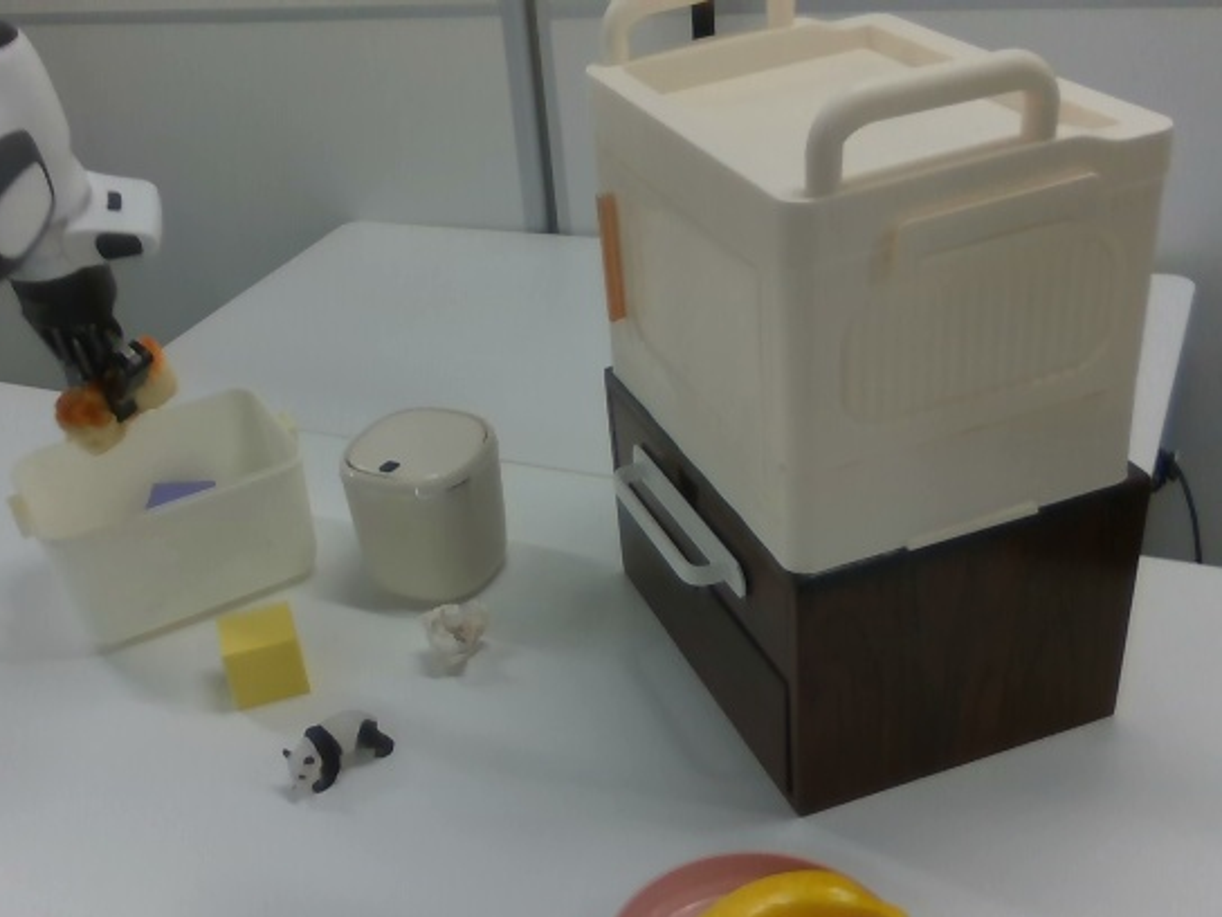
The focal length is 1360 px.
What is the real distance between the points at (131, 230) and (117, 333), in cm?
11.0
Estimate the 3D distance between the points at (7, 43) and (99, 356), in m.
0.270
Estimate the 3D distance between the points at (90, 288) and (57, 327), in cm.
4.2
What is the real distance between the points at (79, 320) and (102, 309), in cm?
2.0
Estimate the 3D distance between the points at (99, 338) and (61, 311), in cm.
4.0
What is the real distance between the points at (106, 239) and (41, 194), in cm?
8.5
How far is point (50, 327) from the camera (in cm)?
105.9
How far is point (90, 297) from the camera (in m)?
1.051
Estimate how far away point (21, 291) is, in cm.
103.8
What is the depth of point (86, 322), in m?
1.062
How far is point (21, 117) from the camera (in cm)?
91.4
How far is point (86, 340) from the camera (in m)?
1.092
